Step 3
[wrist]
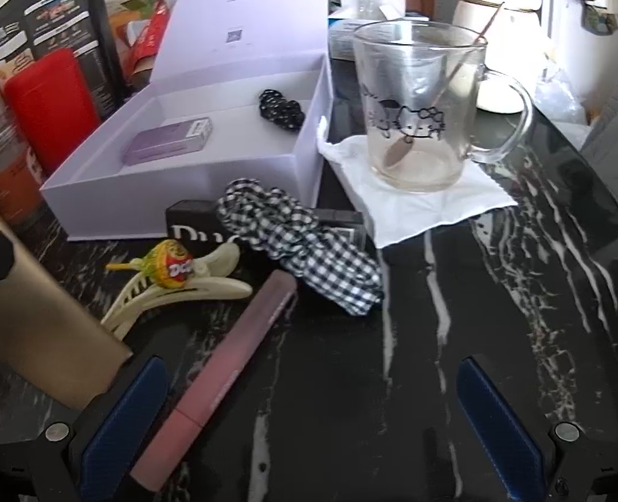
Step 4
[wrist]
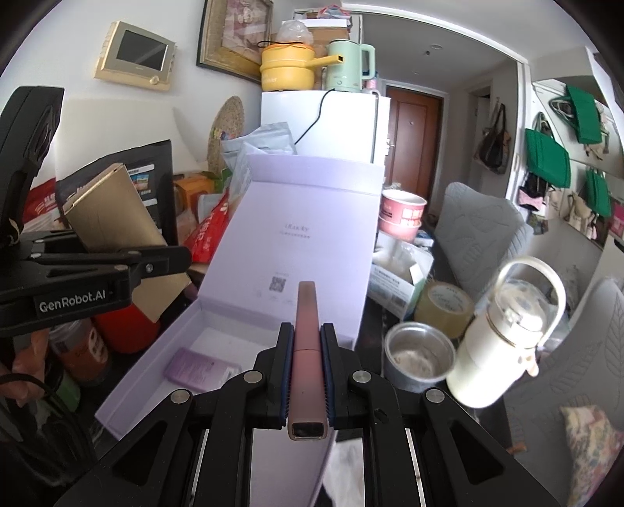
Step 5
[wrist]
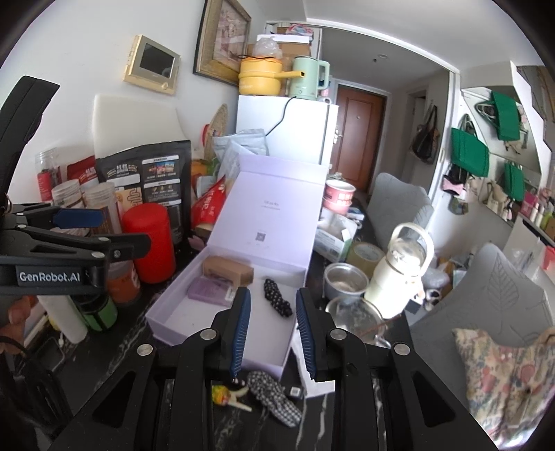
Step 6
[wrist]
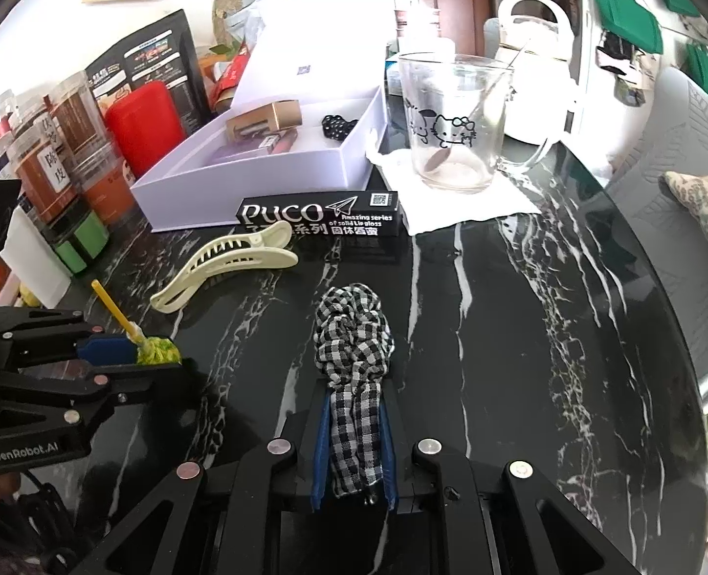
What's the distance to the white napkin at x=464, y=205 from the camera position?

21.2 cm.

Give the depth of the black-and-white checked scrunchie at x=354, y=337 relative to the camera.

11.9 cm.

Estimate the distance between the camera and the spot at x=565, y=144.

29.5 cm.

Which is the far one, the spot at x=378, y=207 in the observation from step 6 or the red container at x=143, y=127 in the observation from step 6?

The red container at x=143, y=127 in the observation from step 6.

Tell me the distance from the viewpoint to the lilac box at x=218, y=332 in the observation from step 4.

32.8 cm.

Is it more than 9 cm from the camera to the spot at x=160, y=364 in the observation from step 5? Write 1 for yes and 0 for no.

0

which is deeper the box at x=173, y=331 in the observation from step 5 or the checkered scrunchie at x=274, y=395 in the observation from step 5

The box.

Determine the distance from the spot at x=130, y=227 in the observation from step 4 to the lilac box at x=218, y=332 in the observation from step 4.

25.0 cm.

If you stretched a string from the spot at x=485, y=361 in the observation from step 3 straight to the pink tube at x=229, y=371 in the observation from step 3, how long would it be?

11.3 cm.

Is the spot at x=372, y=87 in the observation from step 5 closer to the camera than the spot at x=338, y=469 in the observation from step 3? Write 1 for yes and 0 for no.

0

